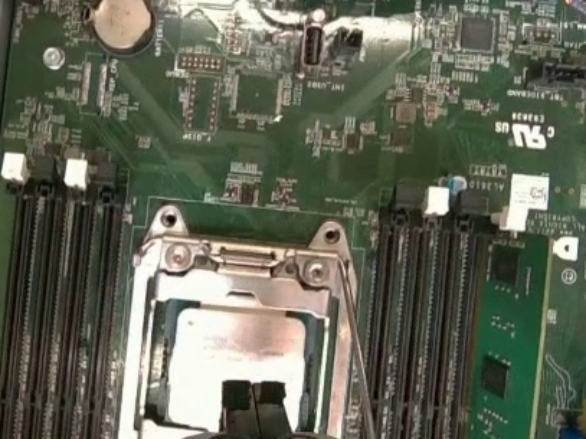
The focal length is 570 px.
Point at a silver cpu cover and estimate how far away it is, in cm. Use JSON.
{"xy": [249, 294], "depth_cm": 18.9}
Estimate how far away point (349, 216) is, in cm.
19.6
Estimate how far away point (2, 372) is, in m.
0.195
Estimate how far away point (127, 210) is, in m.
0.198
